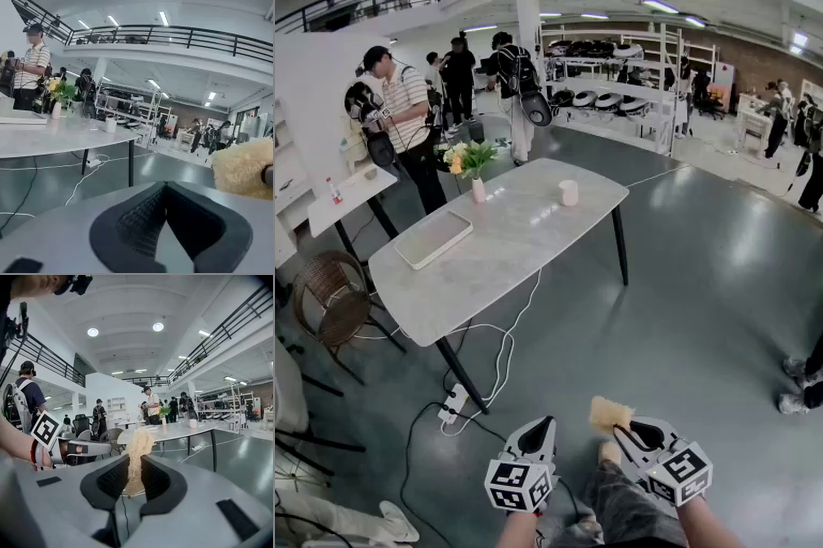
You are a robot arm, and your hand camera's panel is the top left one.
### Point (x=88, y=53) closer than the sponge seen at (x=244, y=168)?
No.

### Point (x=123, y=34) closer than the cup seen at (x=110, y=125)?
No.

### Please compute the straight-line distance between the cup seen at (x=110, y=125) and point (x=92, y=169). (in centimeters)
Approximately 116.0cm.

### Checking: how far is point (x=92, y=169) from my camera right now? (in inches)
Approximately 74.9in.

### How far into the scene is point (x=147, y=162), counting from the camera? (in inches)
Approximately 109.5in.

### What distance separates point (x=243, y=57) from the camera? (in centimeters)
Approximately 221.3cm.

